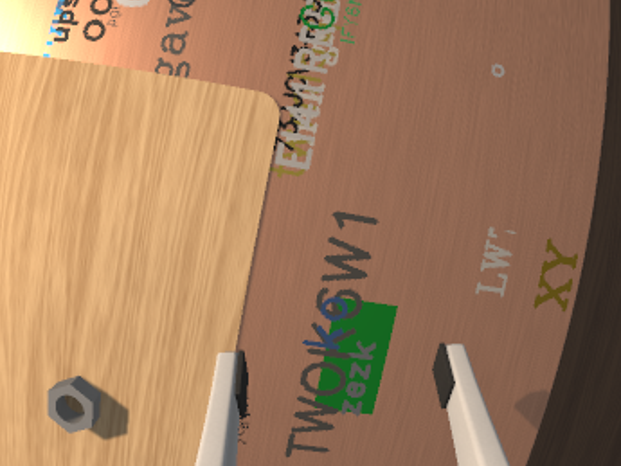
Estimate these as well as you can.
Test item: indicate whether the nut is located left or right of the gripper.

left

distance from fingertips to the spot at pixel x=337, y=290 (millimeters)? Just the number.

105

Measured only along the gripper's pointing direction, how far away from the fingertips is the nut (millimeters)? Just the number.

39

